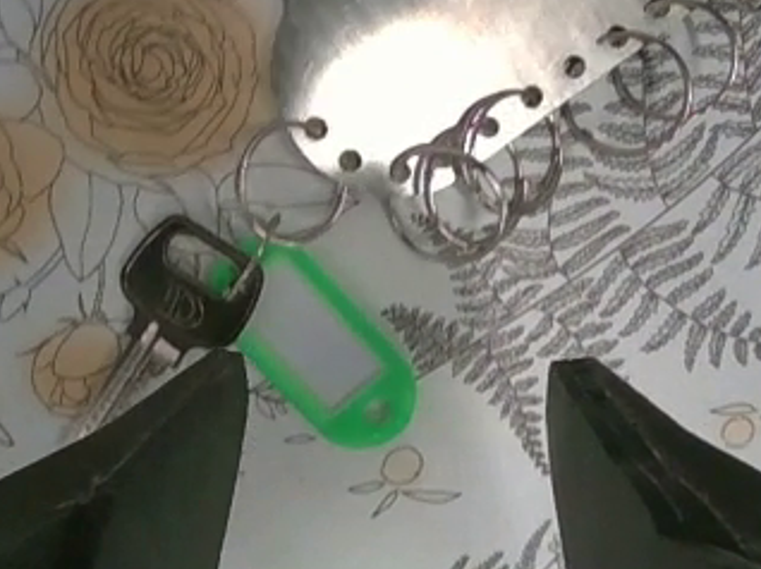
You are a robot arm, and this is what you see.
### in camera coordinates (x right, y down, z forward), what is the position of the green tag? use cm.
(-2.0, 1.5, 18.0)

